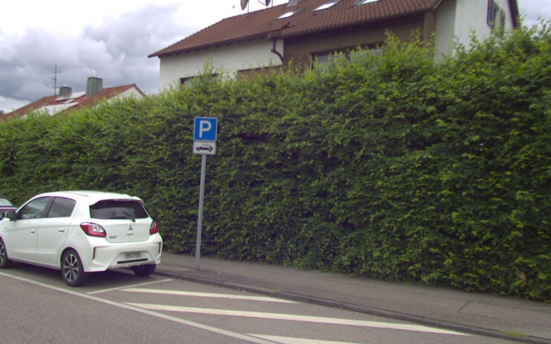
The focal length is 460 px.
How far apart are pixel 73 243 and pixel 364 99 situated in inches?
219

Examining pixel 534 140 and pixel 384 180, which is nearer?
pixel 534 140

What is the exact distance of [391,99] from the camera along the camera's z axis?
8289mm

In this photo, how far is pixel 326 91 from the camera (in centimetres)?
960

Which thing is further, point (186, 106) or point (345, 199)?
point (186, 106)

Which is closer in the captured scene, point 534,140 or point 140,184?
point 534,140

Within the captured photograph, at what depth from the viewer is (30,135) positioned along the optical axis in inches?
585

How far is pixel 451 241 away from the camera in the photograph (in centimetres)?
746

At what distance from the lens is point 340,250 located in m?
8.62

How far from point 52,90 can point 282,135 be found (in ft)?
132

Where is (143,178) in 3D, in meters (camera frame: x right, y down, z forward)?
(-3.18, 0.15, 10.85)

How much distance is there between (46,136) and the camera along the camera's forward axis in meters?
14.5

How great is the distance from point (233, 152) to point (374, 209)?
333cm

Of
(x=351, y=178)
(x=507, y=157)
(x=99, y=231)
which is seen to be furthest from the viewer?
(x=351, y=178)

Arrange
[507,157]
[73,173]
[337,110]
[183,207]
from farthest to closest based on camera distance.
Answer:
[73,173], [183,207], [337,110], [507,157]

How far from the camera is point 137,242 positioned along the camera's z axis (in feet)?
23.8

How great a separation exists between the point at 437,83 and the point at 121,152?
25.2 feet

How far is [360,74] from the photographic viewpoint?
923 centimetres

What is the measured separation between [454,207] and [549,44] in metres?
2.75

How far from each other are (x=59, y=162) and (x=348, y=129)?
8.68 m

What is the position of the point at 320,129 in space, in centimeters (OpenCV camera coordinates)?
(80, -76, 882)

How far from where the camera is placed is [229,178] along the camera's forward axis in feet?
32.2

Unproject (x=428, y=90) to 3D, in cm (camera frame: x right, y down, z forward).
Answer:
(250, -132, 811)
